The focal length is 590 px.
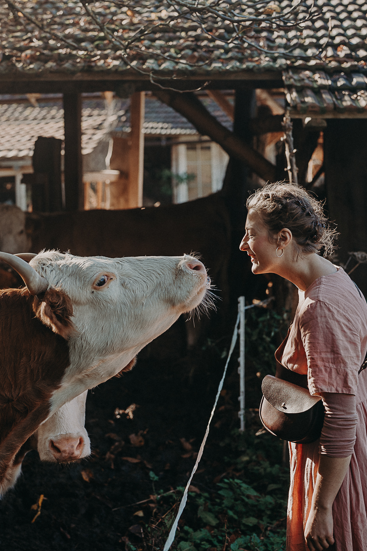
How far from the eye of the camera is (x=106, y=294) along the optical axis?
2.25 m

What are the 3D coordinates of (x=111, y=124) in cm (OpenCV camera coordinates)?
(-207, -436, 1703)

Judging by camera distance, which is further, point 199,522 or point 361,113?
point 361,113

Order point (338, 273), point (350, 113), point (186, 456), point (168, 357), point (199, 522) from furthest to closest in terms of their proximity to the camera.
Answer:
point (168, 357)
point (350, 113)
point (186, 456)
point (199, 522)
point (338, 273)

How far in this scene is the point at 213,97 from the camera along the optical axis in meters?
8.86

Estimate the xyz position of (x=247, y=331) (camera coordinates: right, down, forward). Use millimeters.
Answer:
(681, 593, 6263)

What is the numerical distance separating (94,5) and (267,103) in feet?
13.0

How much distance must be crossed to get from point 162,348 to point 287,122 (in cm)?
335

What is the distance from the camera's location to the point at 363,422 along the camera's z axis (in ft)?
6.96

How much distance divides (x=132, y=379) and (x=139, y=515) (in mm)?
2934

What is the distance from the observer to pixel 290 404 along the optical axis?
2.08m

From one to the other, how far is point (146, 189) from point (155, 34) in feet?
41.2

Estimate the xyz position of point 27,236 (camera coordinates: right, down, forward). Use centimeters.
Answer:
(-223, -55, 840)

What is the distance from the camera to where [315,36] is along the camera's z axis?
7.19m

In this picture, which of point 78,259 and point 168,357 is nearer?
point 78,259

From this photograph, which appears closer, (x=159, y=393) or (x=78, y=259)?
(x=78, y=259)

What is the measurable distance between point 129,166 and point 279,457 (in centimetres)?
725

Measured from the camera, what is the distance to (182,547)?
141 inches

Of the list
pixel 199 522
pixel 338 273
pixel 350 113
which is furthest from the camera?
pixel 350 113

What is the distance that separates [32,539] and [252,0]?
6957mm

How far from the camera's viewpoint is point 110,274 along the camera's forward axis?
2.28 m

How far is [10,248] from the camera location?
8.16 metres

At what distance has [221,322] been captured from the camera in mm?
7541
